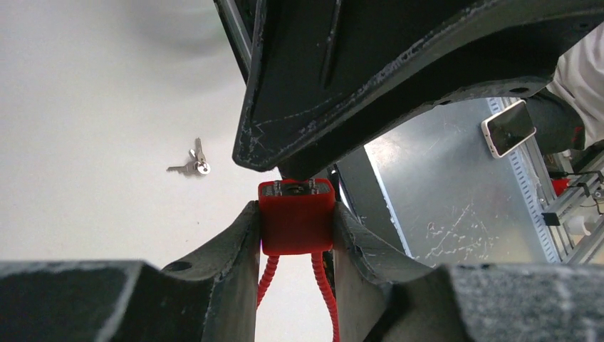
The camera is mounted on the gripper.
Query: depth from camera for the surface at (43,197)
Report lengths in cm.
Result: 28.9 centimetres
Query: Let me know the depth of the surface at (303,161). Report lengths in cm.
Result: 13.8 centimetres
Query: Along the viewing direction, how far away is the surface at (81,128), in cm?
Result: 31.1 centimetres
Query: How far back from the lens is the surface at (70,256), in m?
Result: 0.292 metres
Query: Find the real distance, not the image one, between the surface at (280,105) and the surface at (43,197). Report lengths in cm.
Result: 31.5 centimetres
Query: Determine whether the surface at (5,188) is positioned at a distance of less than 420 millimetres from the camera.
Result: yes
